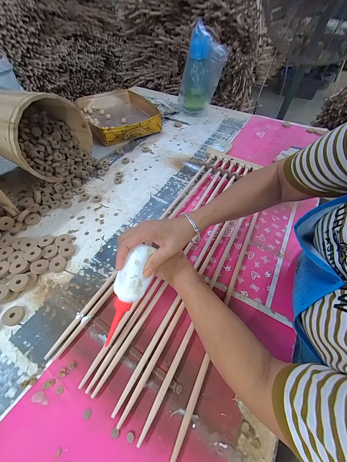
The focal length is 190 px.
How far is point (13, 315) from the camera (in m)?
0.352
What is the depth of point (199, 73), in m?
0.720
